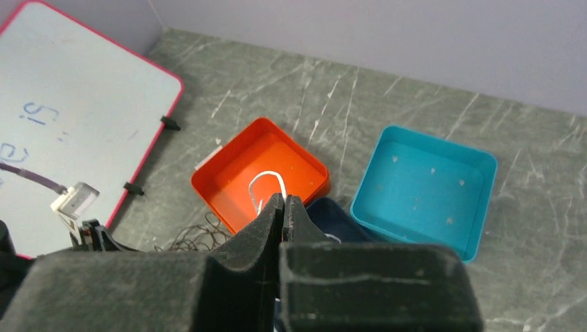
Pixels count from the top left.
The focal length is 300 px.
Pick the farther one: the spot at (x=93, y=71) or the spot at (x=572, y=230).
The spot at (x=93, y=71), by depth.

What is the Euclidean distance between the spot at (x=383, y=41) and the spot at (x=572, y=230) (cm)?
~44.3cm

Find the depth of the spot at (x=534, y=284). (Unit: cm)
43.2cm.

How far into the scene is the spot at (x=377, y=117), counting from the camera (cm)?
Roughly 59.3cm.

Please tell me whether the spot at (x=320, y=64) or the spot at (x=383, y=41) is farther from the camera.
My answer is the spot at (x=320, y=64).

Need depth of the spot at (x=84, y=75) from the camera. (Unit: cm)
56.2cm or so.

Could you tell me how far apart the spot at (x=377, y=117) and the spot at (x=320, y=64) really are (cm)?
Around 18.7cm.

